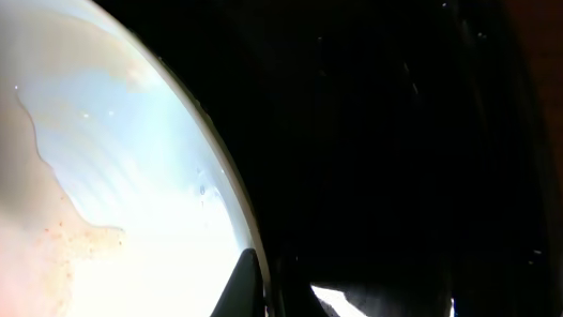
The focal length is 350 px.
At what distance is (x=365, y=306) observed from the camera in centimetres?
9.8

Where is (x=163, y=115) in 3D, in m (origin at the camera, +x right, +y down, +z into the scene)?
(-0.034, -0.012, 0.096)

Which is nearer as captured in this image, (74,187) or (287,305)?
(287,305)

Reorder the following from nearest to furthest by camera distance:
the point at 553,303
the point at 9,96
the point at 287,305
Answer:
the point at 287,305 < the point at 553,303 < the point at 9,96

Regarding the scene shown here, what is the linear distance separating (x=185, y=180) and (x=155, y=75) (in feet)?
0.101

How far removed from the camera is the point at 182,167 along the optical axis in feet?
0.325

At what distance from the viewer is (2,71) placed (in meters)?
0.107

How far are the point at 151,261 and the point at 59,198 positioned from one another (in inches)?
1.55

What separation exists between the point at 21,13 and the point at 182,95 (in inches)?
2.25

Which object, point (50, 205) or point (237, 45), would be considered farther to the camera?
point (50, 205)

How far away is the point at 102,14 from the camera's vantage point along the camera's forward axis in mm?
91

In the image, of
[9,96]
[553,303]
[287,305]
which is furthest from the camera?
[9,96]

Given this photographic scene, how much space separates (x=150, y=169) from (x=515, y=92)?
0.095m

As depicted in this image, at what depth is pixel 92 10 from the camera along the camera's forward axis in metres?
0.092

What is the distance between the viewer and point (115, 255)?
11.3cm

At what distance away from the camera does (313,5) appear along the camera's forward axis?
84mm

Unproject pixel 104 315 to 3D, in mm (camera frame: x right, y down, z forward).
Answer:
(-62, 55, 119)

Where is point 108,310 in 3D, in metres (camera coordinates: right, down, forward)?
(-0.060, 0.053, 0.118)

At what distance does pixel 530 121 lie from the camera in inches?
3.09

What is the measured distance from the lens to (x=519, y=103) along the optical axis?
79mm

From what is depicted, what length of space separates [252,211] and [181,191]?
0.072ft

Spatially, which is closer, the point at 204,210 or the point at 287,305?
the point at 287,305

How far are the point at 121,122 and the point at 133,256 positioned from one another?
1.73 inches
